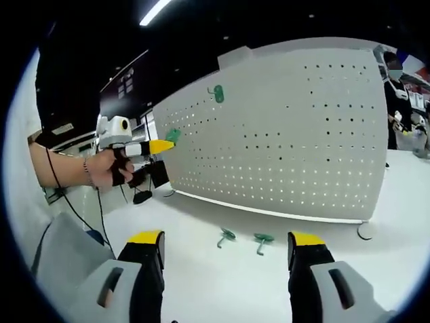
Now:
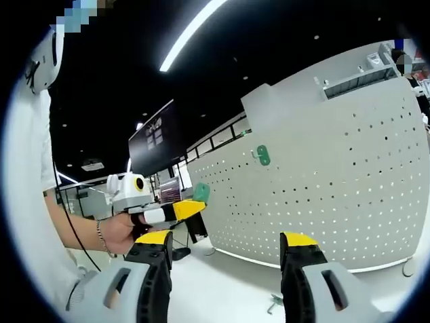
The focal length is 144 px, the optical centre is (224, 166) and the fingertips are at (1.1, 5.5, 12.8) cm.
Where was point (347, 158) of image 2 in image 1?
[307, 100]
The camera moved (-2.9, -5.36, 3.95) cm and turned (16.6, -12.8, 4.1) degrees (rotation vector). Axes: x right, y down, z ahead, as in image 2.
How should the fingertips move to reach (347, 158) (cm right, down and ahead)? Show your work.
Same point in image 1: (307, 100)
Lens distortion: too large to triangulate
Depth ≈ 17.7 cm
Right of the camera ≈ 21.0 cm
Down from the camera ≈ -1.3 cm
From the fingertips = (right, down, depth) - fingertips = (21.0, -1.3, 17.7) - (1.1, 5.5, 12.8) = (19.9, -6.8, 4.9) cm
Between the fingers? no
